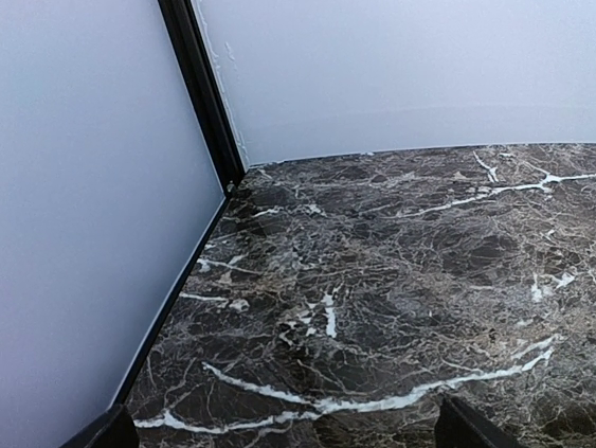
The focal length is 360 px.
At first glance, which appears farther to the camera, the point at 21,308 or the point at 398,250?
the point at 398,250

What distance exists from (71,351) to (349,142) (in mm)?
390

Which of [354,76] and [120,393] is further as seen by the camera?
[354,76]

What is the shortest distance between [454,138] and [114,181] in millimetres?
391

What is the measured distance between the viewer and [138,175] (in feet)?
1.08

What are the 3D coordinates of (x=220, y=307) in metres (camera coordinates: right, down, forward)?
(-0.059, 0.064, 0.271)

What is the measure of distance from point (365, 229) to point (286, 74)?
0.765 ft

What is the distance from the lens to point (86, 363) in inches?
9.20

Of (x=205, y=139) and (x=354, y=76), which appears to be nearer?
(x=354, y=76)

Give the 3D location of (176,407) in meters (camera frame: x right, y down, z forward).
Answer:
(-0.077, 0.117, 0.203)

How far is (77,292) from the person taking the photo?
0.789 feet

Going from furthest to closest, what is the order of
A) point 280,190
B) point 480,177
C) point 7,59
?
point 280,190, point 480,177, point 7,59

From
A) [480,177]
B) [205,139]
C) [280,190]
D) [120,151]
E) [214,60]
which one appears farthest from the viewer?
[205,139]

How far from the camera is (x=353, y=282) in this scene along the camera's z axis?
26.5cm

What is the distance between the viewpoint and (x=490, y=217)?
288 mm

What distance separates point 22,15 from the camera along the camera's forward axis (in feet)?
0.61

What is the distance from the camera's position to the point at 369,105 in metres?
0.43

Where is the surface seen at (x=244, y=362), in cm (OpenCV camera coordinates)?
(-3.5, 9.1, 22.5)

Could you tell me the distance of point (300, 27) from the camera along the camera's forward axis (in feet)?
1.28

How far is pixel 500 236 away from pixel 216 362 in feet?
0.78

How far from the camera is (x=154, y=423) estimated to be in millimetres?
194

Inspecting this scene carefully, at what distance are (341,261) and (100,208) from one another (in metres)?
0.21

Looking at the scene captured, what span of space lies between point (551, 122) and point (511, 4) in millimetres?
156
